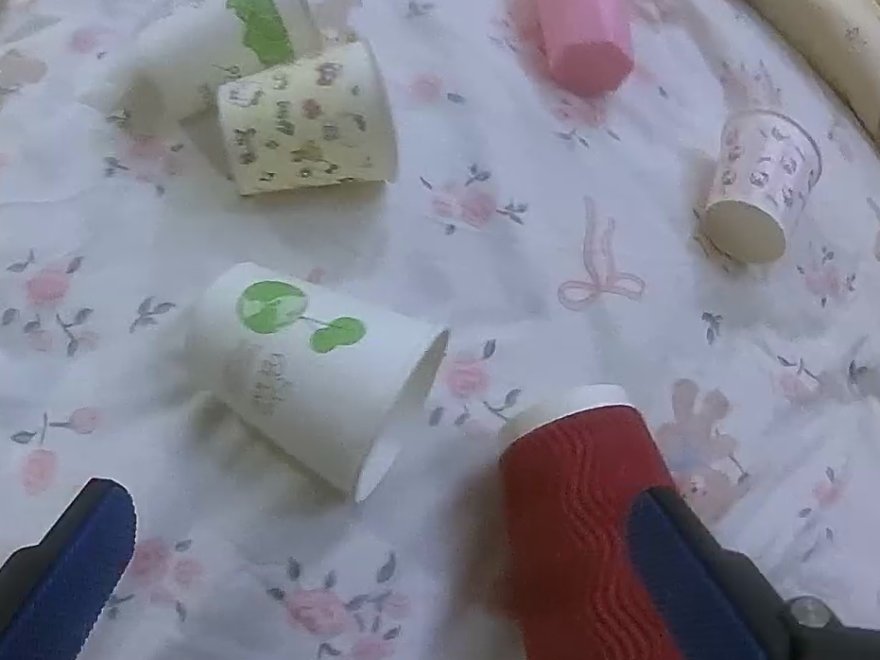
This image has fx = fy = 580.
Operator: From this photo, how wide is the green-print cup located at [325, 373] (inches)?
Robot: 2.3 inches.
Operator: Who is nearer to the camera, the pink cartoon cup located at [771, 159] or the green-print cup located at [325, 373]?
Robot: The green-print cup.
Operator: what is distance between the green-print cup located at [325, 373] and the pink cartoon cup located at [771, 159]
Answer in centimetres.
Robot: 26.9 centimetres.
